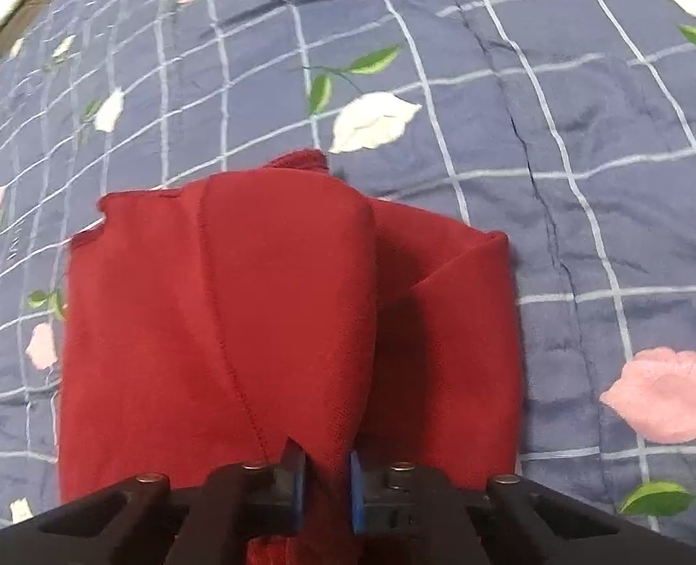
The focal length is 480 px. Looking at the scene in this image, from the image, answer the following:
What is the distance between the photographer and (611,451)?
171mm

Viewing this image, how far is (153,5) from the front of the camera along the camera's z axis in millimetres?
431

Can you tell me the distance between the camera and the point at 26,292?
0.405m

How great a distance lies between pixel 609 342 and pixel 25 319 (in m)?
0.476

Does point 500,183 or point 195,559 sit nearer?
point 195,559

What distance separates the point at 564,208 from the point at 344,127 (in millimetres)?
134

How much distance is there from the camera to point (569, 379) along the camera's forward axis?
0.187 m

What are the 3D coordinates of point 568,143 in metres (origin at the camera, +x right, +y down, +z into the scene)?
(0.110, -0.071, 0.216)

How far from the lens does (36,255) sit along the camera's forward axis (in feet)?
1.379

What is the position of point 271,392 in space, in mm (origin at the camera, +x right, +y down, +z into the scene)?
(-22, 32, 135)

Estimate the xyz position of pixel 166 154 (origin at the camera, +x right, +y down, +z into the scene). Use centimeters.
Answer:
(-14.3, -10.4, 35.5)

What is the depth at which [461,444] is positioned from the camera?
164 millimetres

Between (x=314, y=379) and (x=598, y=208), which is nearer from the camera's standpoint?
(x=314, y=379)

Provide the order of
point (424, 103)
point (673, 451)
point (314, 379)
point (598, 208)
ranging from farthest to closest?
point (424, 103)
point (598, 208)
point (673, 451)
point (314, 379)

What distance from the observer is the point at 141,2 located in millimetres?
448

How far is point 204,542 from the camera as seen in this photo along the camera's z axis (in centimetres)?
6.3

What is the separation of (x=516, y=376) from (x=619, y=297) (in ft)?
0.194

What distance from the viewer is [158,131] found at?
1.200ft

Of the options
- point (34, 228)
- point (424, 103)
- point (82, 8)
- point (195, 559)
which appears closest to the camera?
point (195, 559)

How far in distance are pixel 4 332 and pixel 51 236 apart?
126 millimetres

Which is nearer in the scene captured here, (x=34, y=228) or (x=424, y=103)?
(x=424, y=103)

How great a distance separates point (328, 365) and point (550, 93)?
19.4 centimetres

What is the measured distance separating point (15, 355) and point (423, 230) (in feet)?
1.413
